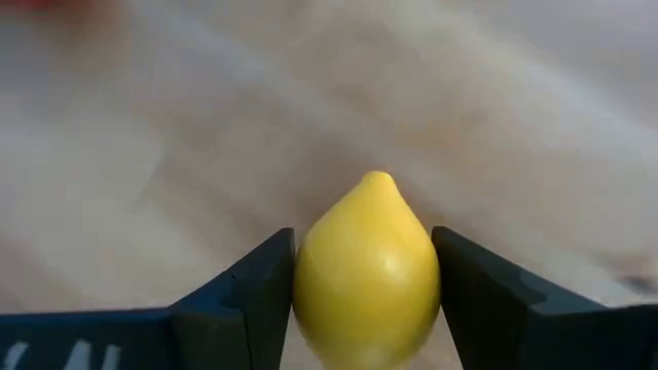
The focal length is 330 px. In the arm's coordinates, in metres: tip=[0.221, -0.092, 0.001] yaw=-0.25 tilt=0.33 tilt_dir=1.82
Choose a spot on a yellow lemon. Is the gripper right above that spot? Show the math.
Yellow lemon: at (366, 261)
Where the gripper would land: (368, 242)
Error right in the picture ≈ 0.001 m
Error up in the picture ≈ 0.002 m
Picture right, in the arm's axes = (cos(yaw), sin(yaw)) = (cos(-0.25), sin(-0.25)) = (0.969, -0.247)
Picture up, in the arm's axes = (-sin(yaw), cos(yaw)) = (0.247, 0.969)
Move = error right * picture right + error up * picture up = 0.001 * (0.969, -0.247) + 0.002 * (0.247, 0.969) = (0.001, 0.002) m
Goal = tip + move = (0.221, -0.092) + (0.001, 0.002) = (0.222, -0.090) m
Length of the move = sqrt(0.001^2 + 0.002^2) = 0.002 m
Lined up (within 0.02 m)? 0.002 < 0.02, so yes
